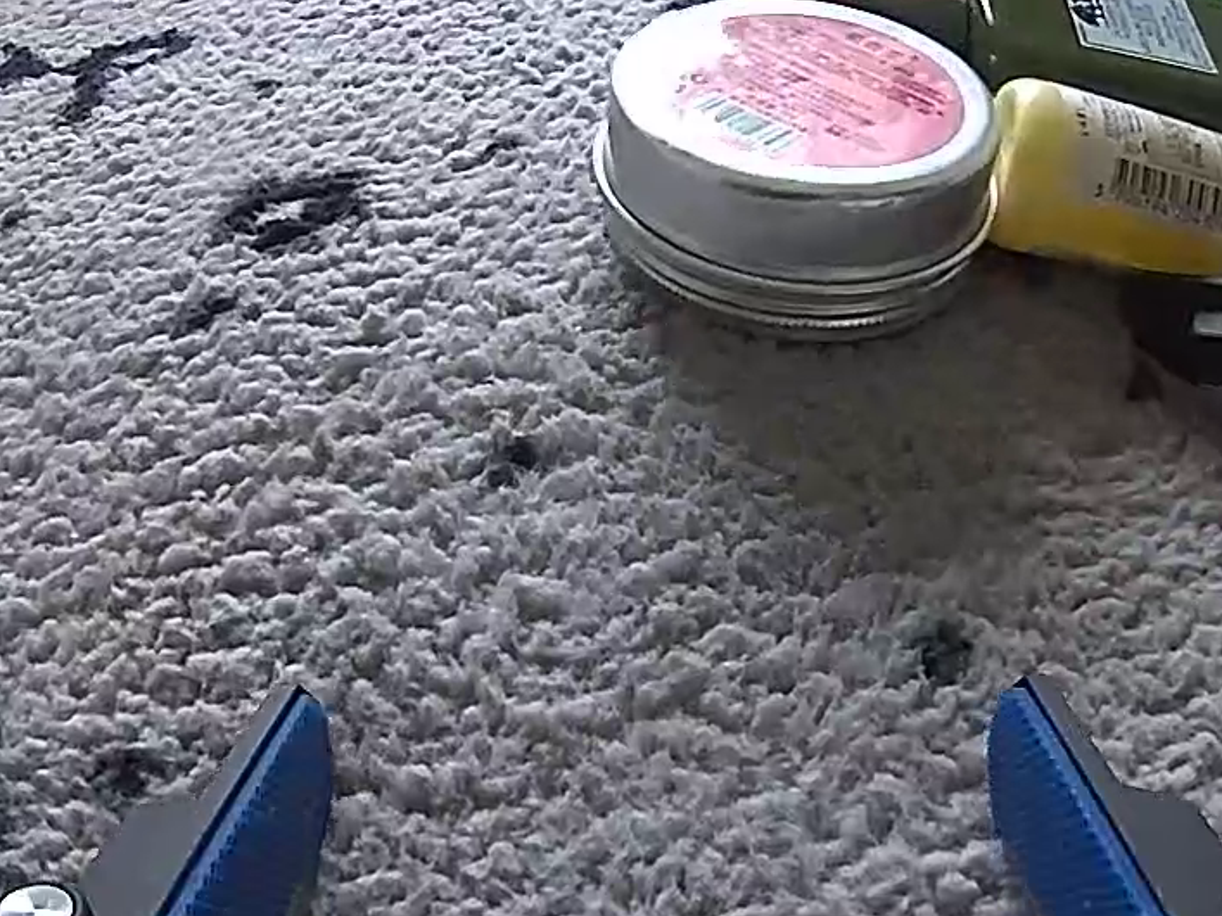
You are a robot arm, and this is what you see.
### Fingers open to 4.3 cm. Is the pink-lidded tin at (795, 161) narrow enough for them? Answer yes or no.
no

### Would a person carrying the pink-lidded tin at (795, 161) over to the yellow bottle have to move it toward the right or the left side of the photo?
right

